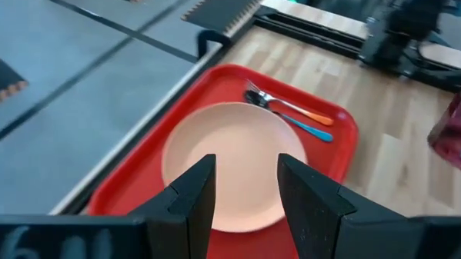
After going 800 millimetres forward, am I still short of the spoon at <253, 97>? Reply YES or NO.
NO
What distance is the blue handle at <322, 135> from the robot's fingertips? Use mm. Leave out the unit.
440
hmm, the spoon at <253, 97>... left of my hand or right?
right
displacement to the tray at <134, 183>, fingertip origin, gripper axes
Use mm. Leave out the unit. Use signs: + is right and down and forward.
(-179, +201, +289)
Question for the scene: gripper goes 530 millimetres ahead in its facing direction — is the plate at <235, 131> still beyond it? Reply YES or NO.
NO
